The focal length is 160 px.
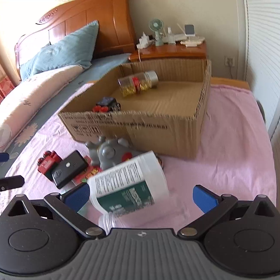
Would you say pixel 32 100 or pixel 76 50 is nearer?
pixel 32 100

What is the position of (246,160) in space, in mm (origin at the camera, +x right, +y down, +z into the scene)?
(160, 29, 200)

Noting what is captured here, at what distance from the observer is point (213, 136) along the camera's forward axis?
9.89 inches

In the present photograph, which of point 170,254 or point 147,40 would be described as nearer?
point 170,254

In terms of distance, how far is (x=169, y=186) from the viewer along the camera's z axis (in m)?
0.209

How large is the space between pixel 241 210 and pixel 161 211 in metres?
0.129

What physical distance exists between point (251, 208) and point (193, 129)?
0.129 m

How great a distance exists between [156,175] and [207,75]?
21.7 centimetres

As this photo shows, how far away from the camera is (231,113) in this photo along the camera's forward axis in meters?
0.279

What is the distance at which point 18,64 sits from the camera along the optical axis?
1.562 meters

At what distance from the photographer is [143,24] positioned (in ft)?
3.371

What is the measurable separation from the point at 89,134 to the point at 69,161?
61 mm

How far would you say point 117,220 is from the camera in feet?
0.621

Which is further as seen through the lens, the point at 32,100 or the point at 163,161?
the point at 32,100

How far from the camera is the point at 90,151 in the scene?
239 millimetres

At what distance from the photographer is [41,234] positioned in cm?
4.6

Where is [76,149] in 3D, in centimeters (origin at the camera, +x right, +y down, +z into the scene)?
(-13.1, 1.8, 31.3)

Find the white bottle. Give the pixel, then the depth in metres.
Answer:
[129,183], 0.157 metres
